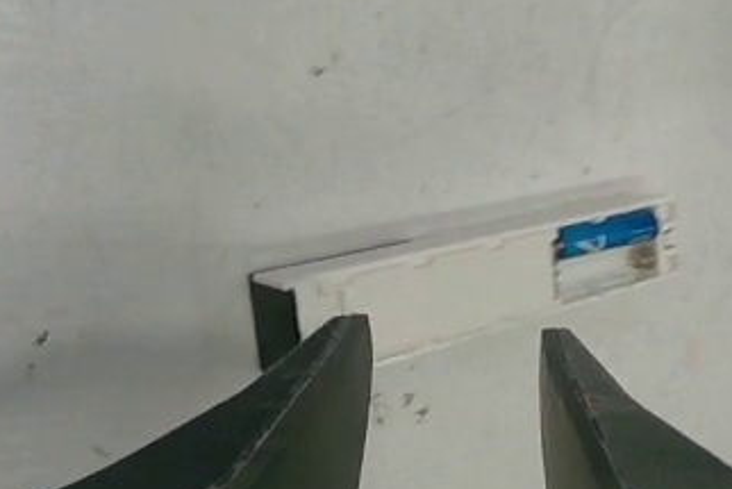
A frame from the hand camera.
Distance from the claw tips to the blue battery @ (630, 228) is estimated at 15.8 centimeters.
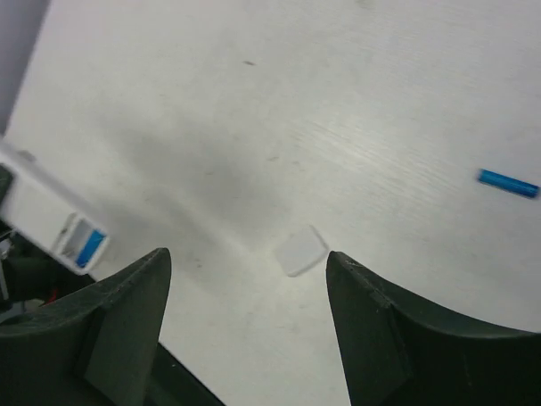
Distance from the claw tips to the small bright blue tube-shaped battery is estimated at 24.3 centimeters.
